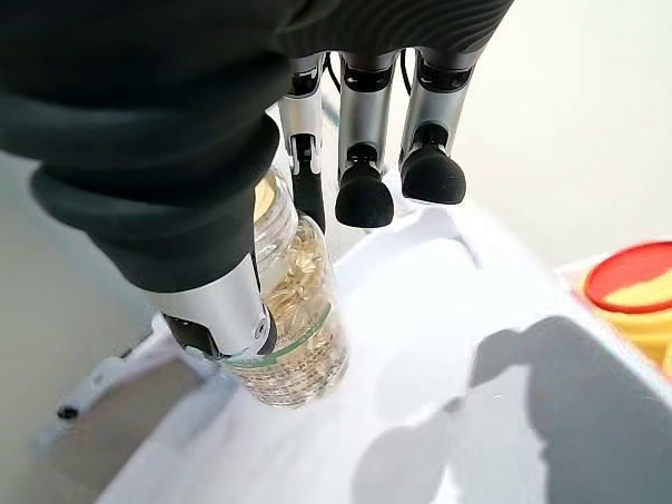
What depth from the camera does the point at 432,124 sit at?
0.111 meters

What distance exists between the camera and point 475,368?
6.26 inches

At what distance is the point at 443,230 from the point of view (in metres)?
0.469

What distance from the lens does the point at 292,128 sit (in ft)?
0.398

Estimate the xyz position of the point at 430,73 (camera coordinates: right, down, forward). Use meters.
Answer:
(0.028, -0.052, 0.102)

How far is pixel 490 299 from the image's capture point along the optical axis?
180 millimetres

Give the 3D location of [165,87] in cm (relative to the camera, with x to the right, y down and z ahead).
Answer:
(-2.0, -1.9, 4.0)

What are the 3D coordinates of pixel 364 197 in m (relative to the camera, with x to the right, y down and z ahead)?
(0.009, -0.017, 0.109)

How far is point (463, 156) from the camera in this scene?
25.94 inches

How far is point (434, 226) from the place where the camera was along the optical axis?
0.478m

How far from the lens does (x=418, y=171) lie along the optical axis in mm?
106

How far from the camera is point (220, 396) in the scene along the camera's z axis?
0.548 m
